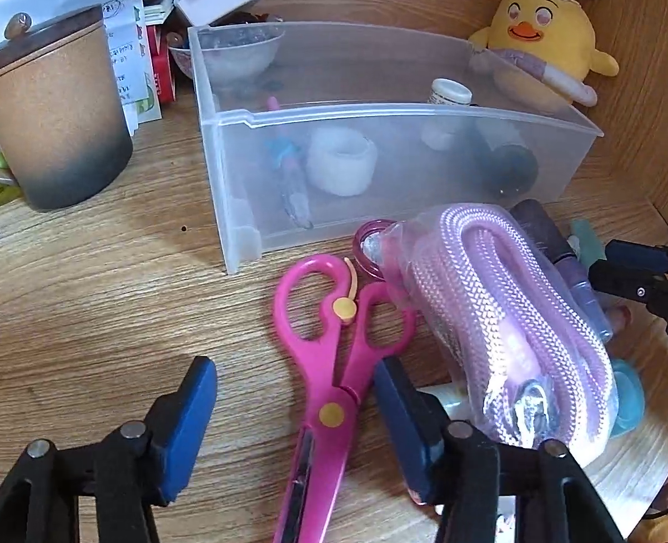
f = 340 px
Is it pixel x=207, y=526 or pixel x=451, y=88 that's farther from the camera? pixel x=451, y=88
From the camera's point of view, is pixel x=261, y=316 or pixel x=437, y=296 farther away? pixel x=261, y=316
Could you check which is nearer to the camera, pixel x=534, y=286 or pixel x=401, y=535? pixel x=401, y=535
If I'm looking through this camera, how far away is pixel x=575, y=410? 3.3 inches
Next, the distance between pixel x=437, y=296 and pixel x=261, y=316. 2.8 inches
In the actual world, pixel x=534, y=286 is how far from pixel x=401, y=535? 4.4 inches
